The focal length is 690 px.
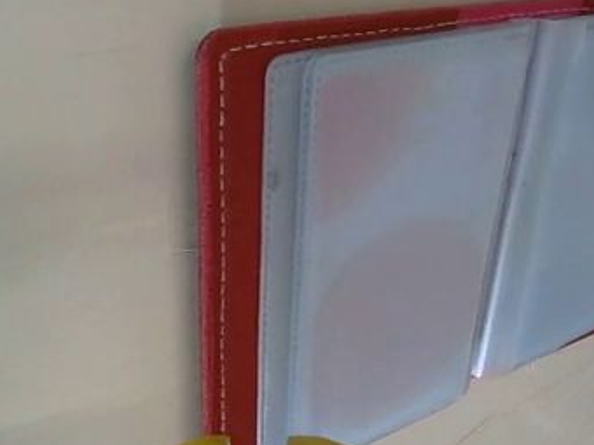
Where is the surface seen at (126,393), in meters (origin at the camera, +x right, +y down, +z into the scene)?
(-0.033, 0.033, 0.132)

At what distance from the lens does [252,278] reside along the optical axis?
0.131 m

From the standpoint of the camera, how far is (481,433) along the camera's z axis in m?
0.224

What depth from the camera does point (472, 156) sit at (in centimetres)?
15.1

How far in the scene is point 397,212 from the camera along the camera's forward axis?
0.471 ft

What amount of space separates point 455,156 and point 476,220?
20 millimetres

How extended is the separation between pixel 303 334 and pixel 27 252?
58 millimetres

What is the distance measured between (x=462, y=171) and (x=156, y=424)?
84 mm

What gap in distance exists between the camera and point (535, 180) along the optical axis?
16.9 centimetres

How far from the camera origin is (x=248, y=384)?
140 millimetres

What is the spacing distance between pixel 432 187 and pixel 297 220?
0.034 metres

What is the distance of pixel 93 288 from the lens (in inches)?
4.65

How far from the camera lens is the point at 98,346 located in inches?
4.85

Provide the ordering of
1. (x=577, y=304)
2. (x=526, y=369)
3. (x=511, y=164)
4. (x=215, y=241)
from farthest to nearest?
(x=526, y=369), (x=577, y=304), (x=511, y=164), (x=215, y=241)

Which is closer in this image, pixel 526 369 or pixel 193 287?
pixel 193 287

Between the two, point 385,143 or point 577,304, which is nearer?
point 385,143

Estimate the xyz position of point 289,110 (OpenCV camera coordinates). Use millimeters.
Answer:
(-2, -19, 120)

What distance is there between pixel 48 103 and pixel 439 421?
0.498 ft

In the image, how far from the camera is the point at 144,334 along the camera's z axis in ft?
0.422

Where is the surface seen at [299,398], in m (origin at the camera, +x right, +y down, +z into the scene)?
(0.000, 0.038, 0.148)

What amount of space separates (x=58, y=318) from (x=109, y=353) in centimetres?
1.3

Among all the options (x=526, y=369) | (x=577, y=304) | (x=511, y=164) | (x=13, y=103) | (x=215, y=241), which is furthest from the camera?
(x=526, y=369)
